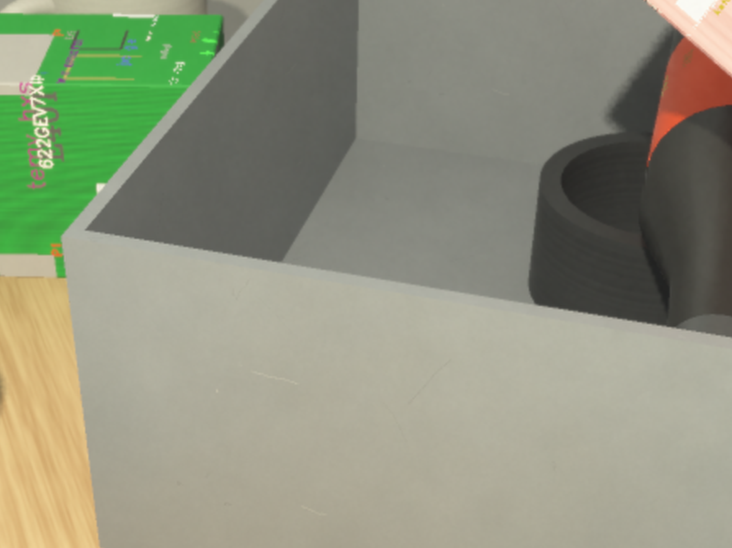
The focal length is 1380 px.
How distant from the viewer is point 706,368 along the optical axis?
0.346 m

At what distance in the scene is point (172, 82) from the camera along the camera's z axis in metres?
0.530

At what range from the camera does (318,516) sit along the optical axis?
40.9cm

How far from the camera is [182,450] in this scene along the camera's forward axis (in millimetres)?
410

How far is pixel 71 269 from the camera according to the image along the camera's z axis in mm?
384

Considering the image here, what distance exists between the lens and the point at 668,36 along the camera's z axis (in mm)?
614

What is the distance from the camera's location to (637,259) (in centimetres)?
51.4

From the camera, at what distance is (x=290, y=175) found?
1.895 feet

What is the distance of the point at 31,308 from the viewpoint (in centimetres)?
55.8
